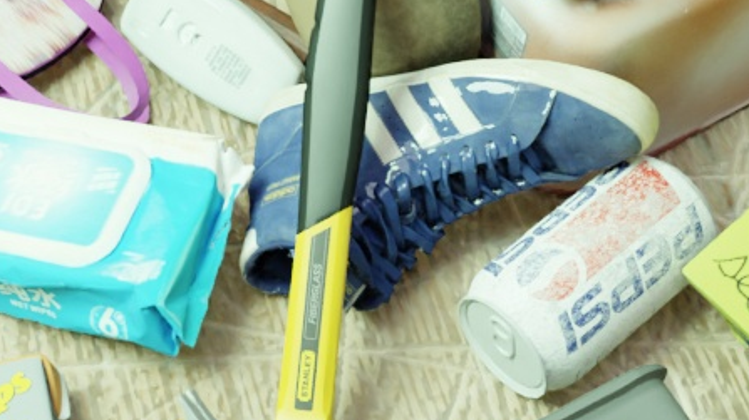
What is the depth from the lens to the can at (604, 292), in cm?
83.5
